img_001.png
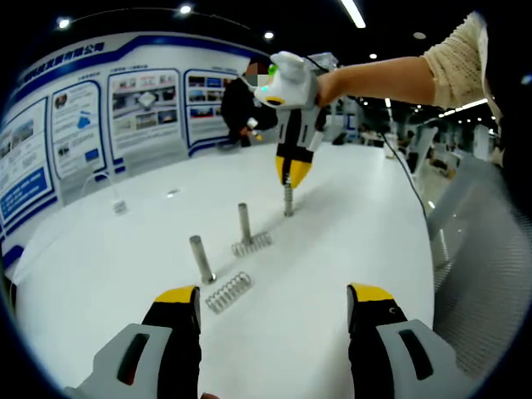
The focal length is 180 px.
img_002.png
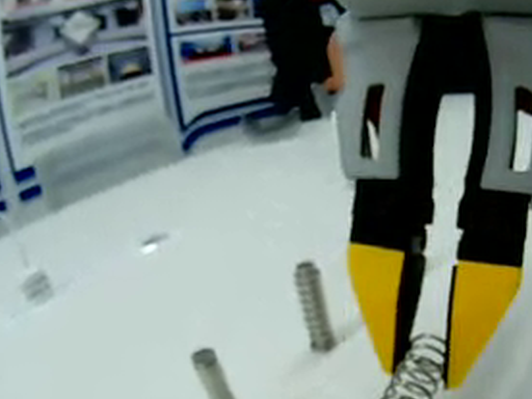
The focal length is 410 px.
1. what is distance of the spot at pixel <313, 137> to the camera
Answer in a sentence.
Relative to the camera, the spot at pixel <313, 137> sits at a depth of 104.6 cm.
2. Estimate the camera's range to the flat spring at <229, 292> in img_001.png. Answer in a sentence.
The distance from the camera to the flat spring at <229, 292> in img_001.png is 15.9 cm.
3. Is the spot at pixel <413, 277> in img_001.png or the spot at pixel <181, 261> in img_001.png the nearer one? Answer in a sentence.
Looking at the spot at pixel <413, 277> in img_001.png and the spot at pixel <181, 261> in img_001.png, the camera sits closer to the spot at pixel <413, 277> in img_001.png.
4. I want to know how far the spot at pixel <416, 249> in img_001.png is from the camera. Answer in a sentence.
The spot at pixel <416, 249> in img_001.png lies at roughly 18.7 cm from the camera.
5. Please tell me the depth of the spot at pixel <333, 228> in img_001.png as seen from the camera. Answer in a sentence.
The spot at pixel <333, 228> in img_001.png sits 26.4 cm from the camera.
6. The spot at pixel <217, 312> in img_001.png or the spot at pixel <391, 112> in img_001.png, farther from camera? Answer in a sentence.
Depth comparison of the spot at pixel <217, 312> in img_001.png and the spot at pixel <391, 112> in img_001.png: the farther is the spot at pixel <391, 112> in img_001.png.
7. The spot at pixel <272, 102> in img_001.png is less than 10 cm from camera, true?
no
